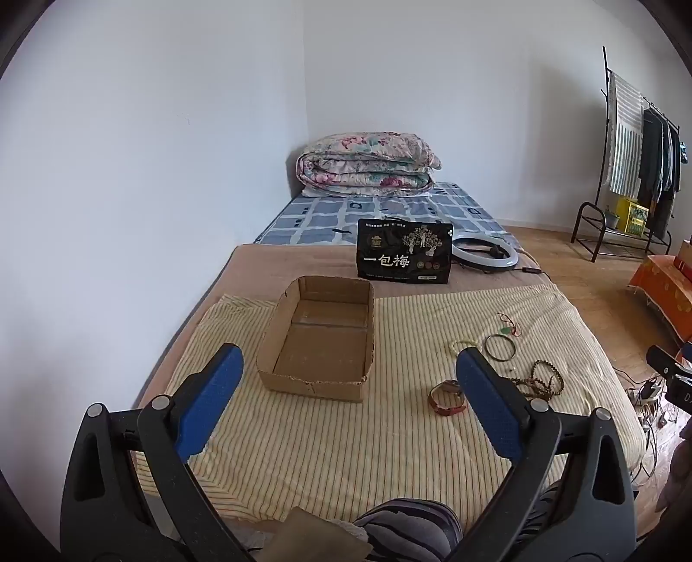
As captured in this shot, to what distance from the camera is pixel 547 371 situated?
1.237 feet

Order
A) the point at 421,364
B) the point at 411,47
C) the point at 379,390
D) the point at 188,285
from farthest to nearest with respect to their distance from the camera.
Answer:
1. the point at 411,47
2. the point at 188,285
3. the point at 421,364
4. the point at 379,390

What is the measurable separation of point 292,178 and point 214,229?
773 millimetres

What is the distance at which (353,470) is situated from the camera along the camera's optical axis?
0.929 ft

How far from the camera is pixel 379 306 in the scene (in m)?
0.567

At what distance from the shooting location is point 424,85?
136.3cm

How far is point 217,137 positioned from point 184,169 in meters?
0.181

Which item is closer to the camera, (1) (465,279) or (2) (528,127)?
(1) (465,279)

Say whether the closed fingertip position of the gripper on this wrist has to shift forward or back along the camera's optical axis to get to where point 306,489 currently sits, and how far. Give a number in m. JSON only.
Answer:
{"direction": "forward", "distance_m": 0.127}

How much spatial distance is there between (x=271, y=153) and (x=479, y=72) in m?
1.489

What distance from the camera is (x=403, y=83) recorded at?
4.496 feet

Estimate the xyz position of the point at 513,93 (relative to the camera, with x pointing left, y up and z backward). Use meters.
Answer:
(-1.164, 1.262, -1.276)

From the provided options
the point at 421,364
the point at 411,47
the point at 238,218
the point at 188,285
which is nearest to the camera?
the point at 421,364

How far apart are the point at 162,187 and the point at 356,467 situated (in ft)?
2.022

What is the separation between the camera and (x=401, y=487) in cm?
25.5

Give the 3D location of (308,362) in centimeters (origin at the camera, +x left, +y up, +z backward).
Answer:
(6.7, -15.3, -43.9)

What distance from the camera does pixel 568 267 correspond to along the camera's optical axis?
1281 mm

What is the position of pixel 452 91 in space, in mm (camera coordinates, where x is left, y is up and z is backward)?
(-691, 1194, -1360)

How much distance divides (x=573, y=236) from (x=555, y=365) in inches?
74.22

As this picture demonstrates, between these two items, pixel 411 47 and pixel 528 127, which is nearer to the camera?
pixel 411 47

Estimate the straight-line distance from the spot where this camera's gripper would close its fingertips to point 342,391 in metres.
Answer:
0.241

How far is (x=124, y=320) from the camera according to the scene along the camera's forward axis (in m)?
0.354

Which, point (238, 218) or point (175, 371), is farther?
point (238, 218)

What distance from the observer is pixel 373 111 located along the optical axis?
149.7cm

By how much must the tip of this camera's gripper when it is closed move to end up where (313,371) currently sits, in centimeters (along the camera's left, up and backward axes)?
(5.5, -12.9, -29.0)

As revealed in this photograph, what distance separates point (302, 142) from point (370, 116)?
1.550ft

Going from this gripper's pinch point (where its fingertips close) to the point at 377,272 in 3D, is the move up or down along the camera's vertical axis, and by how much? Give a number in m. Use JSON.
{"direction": "up", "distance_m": 0.037}
